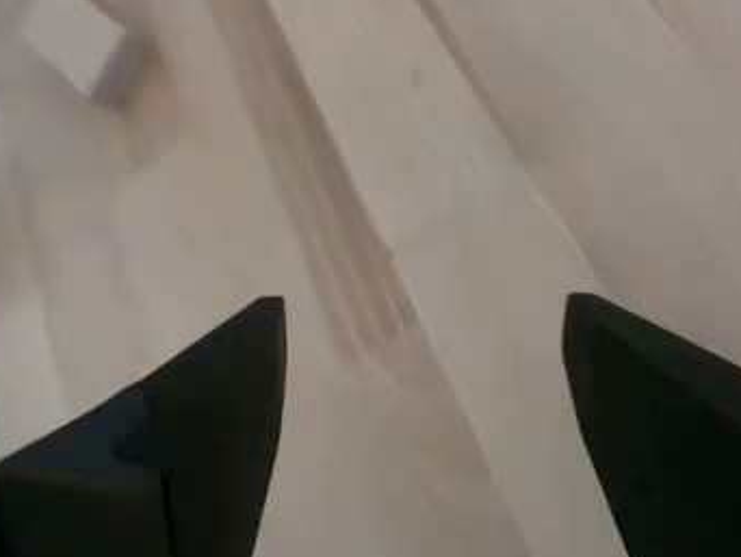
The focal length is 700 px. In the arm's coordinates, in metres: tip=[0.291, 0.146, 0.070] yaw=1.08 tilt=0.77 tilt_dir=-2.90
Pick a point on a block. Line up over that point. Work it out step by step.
Block: at (79, 40)
Where the gripper would land: (562, 327)
Offset right in the picture ~ -0.173 m
Offset up in the picture ~ 0.109 m
Picture right, in the arm's axes = (cos(yaw), sin(yaw)) = (cos(1.08), sin(1.08)) = (0.471, 0.882)
Picture up, in the arm's axes = (-sin(yaw), cos(yaw)) = (-0.882, 0.471)
Move = offset right * picture right + offset up * picture up = -0.173 * (0.471, 0.882) + 0.109 * (-0.882, 0.471) = (-0.178, -0.101) m
New position = tip + move = (0.291, 0.146) + (-0.178, -0.101) = (0.113, 0.045) m
Length of the move = sqrt((-0.178)**2 + (-0.101)**2) = 0.205 m
Lined up already (within 0.02 m)? 0.205 >= 0.02, so no
